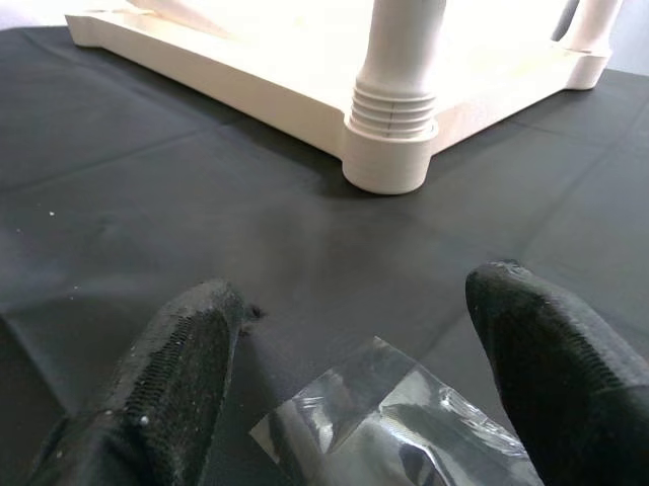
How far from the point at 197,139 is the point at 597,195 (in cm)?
27.8

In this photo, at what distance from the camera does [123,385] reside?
61 mm

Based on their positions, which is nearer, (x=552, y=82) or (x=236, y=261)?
(x=236, y=261)

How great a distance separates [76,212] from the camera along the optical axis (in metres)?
0.22

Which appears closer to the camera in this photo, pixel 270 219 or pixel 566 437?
pixel 566 437

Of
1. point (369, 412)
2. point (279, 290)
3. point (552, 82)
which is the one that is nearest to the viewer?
point (369, 412)

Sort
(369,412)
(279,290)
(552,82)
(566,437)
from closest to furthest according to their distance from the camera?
(566,437) → (369,412) → (279,290) → (552,82)

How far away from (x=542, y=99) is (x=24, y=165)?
477 millimetres

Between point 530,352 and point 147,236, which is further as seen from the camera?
point 147,236

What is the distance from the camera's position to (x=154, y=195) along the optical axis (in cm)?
23.3

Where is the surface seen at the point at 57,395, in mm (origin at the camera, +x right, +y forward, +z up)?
(-87, 132, -49)

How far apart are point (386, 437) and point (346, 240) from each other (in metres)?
0.11

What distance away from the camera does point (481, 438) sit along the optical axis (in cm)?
12.5

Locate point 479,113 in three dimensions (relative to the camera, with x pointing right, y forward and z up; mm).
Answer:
(115, 310, 99)

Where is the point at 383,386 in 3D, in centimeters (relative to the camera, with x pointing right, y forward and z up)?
(1.9, 14.1, -4.9)

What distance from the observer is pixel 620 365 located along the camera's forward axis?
0.199ft

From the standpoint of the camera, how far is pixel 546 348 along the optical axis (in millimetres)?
71

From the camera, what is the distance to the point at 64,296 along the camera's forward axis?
16.6 centimetres

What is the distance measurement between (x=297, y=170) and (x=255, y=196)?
40 millimetres

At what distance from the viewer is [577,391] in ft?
0.21

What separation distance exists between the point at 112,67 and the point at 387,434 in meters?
0.44

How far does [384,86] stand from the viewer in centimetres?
20.9
